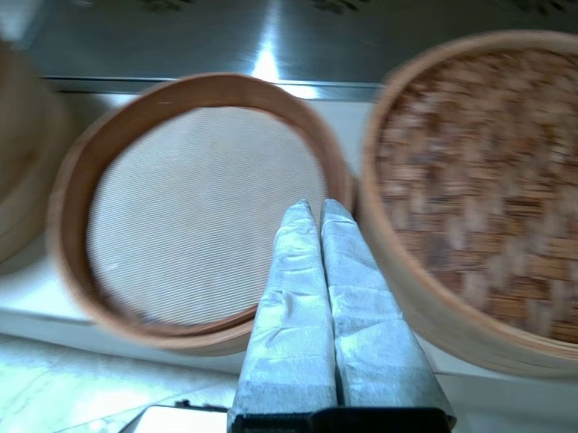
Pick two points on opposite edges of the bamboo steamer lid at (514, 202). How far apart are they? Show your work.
Actual size ≈ 28.1 cm
Edges: (514, 30), (514, 375)
Apparent size = 375 − 30 = 345 px
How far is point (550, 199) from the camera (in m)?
0.267
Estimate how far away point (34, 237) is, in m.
0.429
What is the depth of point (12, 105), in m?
0.366
